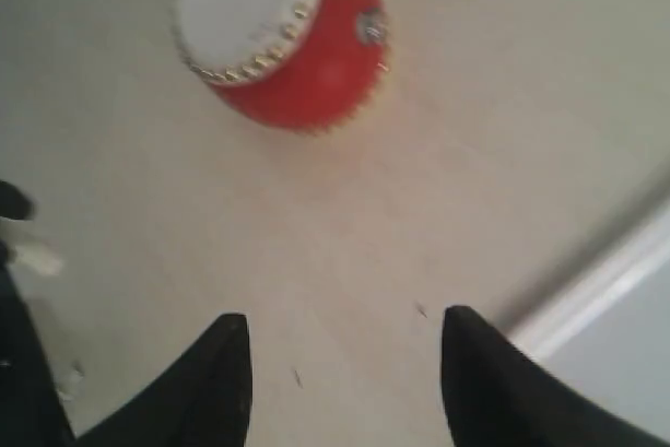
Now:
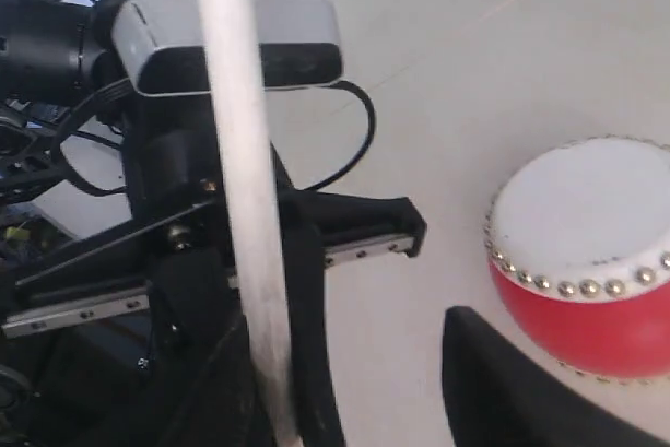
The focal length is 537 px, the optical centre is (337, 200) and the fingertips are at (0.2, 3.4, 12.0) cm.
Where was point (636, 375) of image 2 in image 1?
[346, 111]
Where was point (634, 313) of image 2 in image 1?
[316, 52]
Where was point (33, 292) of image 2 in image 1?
out of view
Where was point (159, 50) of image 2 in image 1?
out of view
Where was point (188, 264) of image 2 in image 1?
out of view
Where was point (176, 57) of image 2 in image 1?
out of view
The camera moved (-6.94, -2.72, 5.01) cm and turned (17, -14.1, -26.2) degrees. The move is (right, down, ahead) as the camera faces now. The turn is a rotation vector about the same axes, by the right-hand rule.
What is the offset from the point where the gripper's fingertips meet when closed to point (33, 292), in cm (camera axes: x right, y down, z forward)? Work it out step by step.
In image 1: out of view, so can't triangulate
Estimated depth ≈ 17.5 cm
Right of the camera = (x - centre x) * depth / focal length = (33 - 337) * 17.5 / 537 = -9.9 cm
Down from the camera = (y - centre y) * depth / focal length = (292 - 200) * 17.5 / 537 = 3.0 cm
From the fingertips = (right, down, depth) - fingertips = (-9.9, 3.0, 17.5) - (0.2, 3.4, 12.0) = (-10.1, -0.4, 5.5) cm
Is that point where the fingertips would close? no
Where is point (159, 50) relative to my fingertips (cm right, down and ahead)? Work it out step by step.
In image 1: out of view, so can't triangulate
Estimated depth ≈ 17.1 cm
Right of the camera = (x - centre x) * depth / focal length = (159 - 337) * 17.1 / 537 = -5.7 cm
Down from the camera = (y - centre y) * depth / focal length = (50 - 200) * 17.1 / 537 = -4.8 cm
From the fingertips = (right, down, depth) - fingertips = (-5.7, -4.8, 17.1) - (0.2, 3.4, 12.0) = (-5.9, -8.2, 5.1) cm
Is that point where the fingertips would close? no
